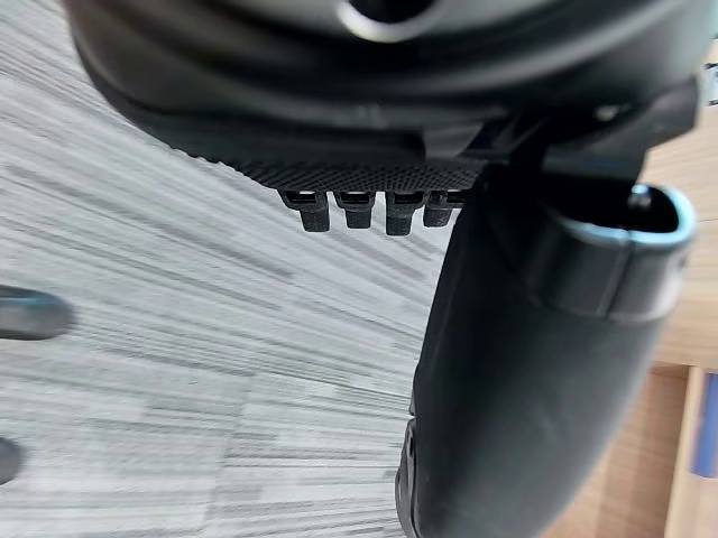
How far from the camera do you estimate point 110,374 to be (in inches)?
20.17

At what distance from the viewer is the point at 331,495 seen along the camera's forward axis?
78.4 cm

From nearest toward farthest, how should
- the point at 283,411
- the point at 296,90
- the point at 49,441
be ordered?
1. the point at 296,90
2. the point at 49,441
3. the point at 283,411

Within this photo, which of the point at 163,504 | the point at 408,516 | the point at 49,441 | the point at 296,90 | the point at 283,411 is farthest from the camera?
the point at 283,411

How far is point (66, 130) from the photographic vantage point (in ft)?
1.543

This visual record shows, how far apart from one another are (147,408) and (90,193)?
0.343m

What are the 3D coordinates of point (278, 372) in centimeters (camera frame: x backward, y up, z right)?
(-68.7, -17.9, -19.6)

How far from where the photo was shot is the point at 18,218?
0.443 m

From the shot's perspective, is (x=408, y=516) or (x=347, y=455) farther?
(x=347, y=455)

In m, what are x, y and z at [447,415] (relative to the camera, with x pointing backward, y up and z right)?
(-0.061, -0.023, 0.013)

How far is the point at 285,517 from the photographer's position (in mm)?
713

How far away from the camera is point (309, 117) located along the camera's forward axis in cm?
4.9

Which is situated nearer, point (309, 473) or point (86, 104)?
point (86, 104)

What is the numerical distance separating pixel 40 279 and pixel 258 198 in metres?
0.341

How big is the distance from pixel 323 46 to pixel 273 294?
2.166 feet

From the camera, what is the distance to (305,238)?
709mm

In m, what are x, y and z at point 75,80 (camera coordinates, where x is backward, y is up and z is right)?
(-0.473, 0.295, -0.429)

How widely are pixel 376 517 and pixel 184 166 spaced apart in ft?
3.026

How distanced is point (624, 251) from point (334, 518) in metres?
0.943

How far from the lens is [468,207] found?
57 millimetres

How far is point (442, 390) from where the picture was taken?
0.200 feet

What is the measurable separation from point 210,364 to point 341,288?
309 millimetres

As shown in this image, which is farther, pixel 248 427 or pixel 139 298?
pixel 248 427
